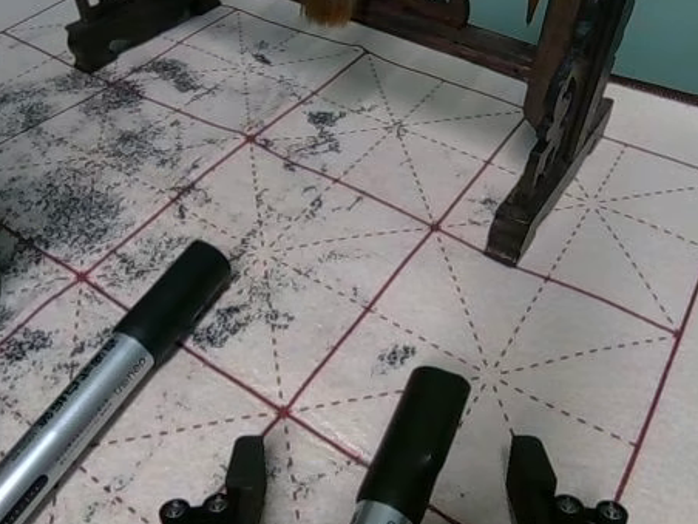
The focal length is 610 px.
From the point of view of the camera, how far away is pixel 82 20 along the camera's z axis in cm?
32.4

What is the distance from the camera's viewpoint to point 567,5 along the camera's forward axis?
0.202 metres

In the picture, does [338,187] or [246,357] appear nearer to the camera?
[246,357]

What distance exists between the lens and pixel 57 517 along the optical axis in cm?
17.8

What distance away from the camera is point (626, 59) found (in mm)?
318

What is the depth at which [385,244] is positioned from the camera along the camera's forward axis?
0.801 feet

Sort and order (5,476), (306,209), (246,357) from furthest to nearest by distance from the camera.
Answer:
(306,209) → (246,357) → (5,476)

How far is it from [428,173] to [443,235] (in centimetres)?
3.8

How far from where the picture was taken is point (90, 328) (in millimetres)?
221

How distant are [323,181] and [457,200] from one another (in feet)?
0.195

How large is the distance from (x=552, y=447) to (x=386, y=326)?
68mm

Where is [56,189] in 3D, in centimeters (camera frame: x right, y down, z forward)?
(-12.9, -3.2, 26.9)

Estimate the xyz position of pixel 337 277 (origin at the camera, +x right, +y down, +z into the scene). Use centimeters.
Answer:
(-0.4, 0.6, 23.4)

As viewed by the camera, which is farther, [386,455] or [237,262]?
[237,262]

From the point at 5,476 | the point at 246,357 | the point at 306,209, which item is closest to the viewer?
the point at 5,476

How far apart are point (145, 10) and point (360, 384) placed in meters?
0.259

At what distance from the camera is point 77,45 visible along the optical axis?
1.065 feet

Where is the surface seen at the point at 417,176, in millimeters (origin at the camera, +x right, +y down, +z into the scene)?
(31, -38, 272)

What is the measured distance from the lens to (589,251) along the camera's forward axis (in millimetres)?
241

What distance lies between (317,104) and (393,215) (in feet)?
0.290

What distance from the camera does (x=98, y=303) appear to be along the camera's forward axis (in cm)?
22.8

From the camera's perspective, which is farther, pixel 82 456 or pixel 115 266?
pixel 115 266

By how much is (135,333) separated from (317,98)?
0.540 feet
